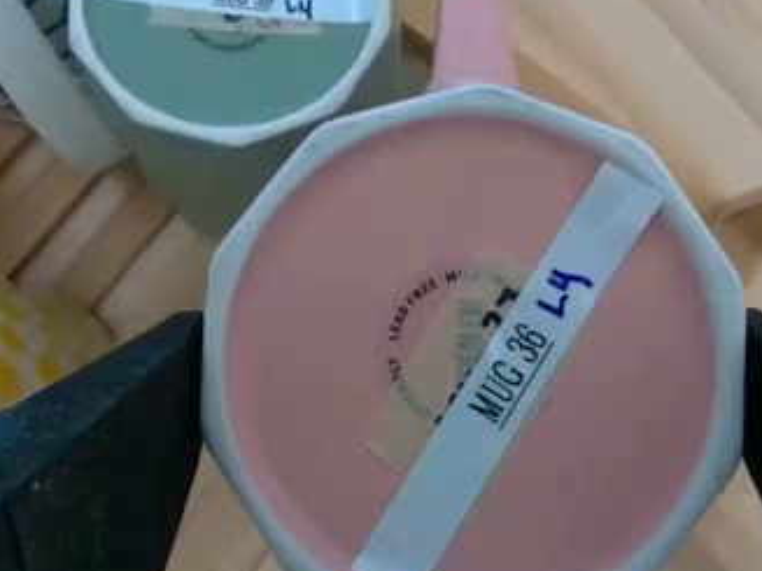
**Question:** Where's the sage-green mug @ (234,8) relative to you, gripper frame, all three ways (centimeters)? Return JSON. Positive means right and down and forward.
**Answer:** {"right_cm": -4.6, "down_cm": -4.0, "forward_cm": 6.7}

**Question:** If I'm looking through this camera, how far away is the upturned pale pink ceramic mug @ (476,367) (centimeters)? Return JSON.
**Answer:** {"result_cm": 9.8}

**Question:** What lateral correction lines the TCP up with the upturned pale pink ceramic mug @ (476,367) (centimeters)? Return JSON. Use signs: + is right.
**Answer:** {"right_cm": -0.1}

